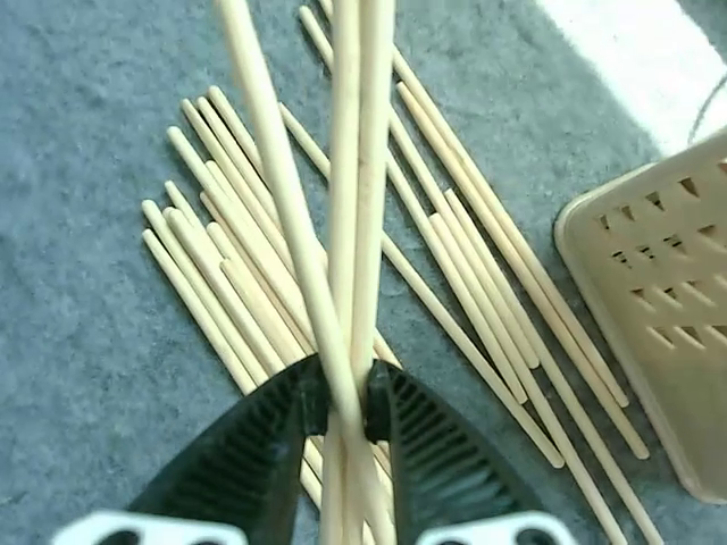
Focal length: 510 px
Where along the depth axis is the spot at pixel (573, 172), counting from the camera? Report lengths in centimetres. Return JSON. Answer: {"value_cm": 23.5}
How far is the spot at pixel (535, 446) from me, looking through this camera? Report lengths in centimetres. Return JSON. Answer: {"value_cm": 21.3}
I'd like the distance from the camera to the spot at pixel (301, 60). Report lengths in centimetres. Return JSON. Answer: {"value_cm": 22.7}
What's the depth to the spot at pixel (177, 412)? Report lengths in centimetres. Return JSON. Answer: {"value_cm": 19.7}
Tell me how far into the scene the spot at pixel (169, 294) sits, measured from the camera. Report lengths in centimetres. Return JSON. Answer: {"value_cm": 20.5}
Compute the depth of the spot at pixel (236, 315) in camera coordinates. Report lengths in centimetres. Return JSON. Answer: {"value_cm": 20.3}
